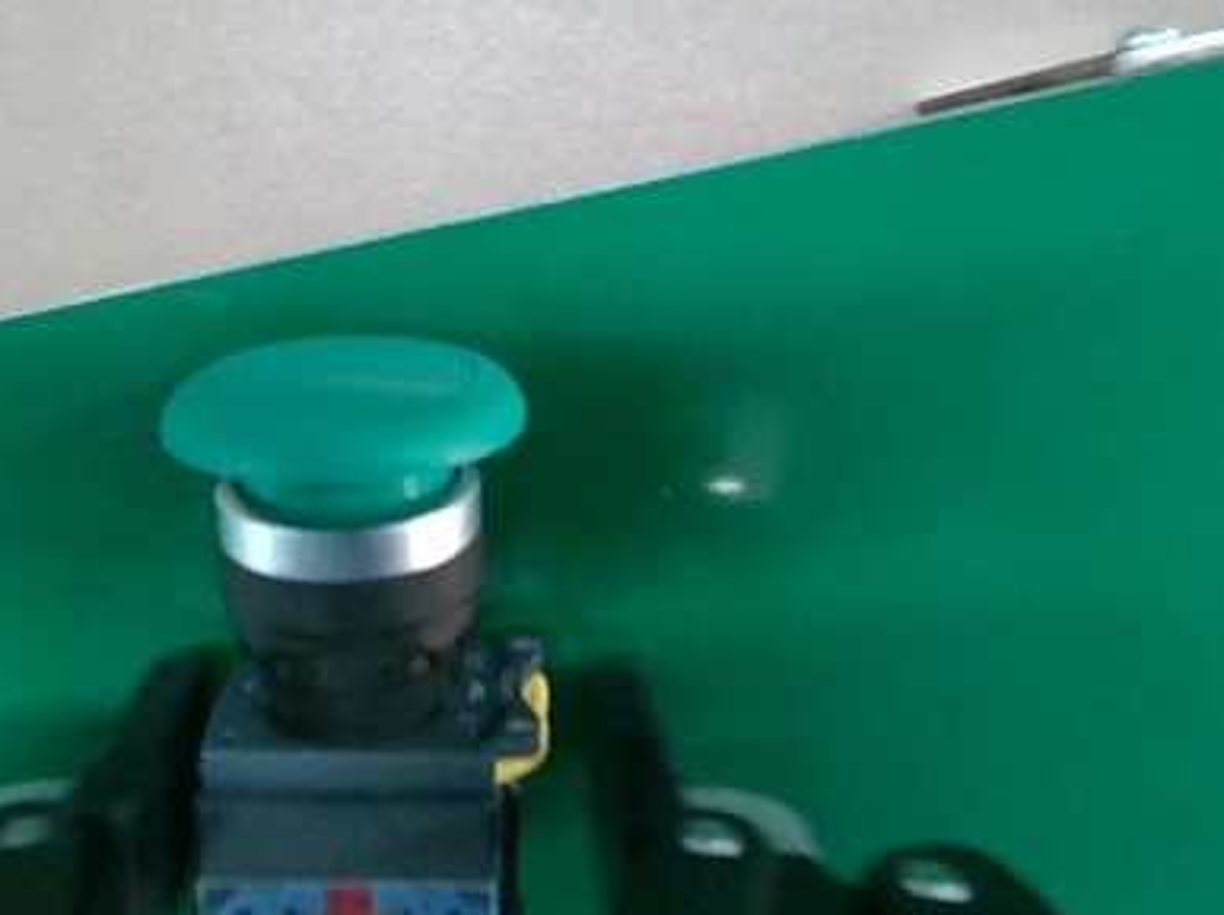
**What's the biggest dimension of the green-capped button at pixel x=335, y=430 (metres)? No need to be exact. Tell me briefly.**
The overall length of the green-capped button at pixel x=335, y=430 works out to 0.04 meters.

